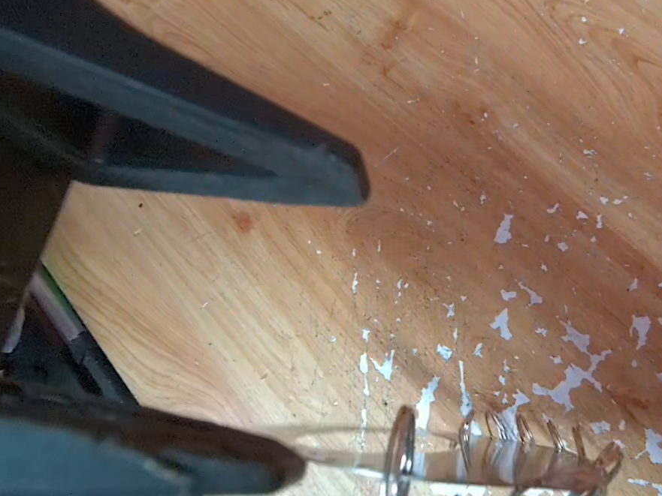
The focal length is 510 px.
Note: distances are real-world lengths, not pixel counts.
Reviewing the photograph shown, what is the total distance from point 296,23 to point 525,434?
322 millimetres

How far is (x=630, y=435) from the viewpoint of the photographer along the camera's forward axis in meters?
0.247

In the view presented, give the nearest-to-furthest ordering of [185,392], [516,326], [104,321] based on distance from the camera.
1. [516,326]
2. [185,392]
3. [104,321]

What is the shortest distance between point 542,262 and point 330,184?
0.795 ft

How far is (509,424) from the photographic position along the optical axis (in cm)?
27.0

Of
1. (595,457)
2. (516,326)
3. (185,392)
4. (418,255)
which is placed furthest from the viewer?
(185,392)

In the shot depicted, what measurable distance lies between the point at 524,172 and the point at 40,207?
0.265 metres

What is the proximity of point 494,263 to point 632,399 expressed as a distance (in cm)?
10.7

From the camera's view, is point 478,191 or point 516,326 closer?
point 516,326

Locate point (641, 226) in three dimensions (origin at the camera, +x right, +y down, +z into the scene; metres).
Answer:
(0.190, -0.012, 0.276)

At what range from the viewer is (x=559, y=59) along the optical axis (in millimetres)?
326

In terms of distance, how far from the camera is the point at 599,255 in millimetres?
279

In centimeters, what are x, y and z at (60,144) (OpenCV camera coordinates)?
(-5.1, -1.9, 11.4)

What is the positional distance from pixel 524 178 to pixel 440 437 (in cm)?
15.8

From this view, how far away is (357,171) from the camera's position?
0.263 feet

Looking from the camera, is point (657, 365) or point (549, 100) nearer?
point (657, 365)

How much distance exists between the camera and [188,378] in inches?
13.44

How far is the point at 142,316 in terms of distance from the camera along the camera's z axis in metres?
0.366

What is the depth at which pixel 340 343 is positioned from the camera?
316 millimetres

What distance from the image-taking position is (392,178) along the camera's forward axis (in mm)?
339

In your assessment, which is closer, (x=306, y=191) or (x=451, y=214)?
(x=306, y=191)

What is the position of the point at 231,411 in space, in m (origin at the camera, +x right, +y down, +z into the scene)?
(-0.055, 0.092, 0.325)

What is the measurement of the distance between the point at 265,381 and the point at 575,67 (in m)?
0.281
